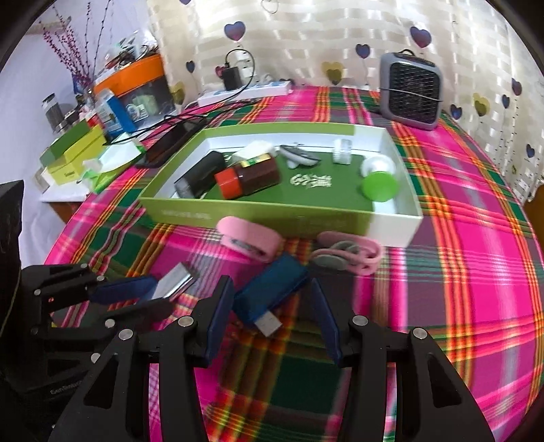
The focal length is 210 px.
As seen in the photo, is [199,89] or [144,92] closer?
[144,92]

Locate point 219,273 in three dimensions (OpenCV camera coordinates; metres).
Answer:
(-0.038, 0.034, 0.151)

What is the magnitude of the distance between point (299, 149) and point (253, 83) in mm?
477

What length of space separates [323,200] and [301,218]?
2.02 inches

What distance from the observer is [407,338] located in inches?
2.43

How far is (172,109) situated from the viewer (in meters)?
0.530

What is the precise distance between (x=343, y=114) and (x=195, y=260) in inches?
13.23

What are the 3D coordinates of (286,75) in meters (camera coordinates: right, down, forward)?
(0.045, -0.433, 0.478)

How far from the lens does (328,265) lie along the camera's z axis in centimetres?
13.6

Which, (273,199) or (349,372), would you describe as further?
(273,199)

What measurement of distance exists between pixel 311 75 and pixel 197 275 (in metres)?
0.579

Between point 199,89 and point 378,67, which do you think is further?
point 199,89

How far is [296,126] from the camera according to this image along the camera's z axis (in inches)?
8.97

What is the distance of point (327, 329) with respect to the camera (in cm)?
7.9

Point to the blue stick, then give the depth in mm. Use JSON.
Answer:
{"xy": [270, 289], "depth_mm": 122}

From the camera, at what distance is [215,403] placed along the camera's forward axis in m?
0.090

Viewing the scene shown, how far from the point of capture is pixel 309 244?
0.156 m

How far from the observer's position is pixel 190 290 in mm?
144
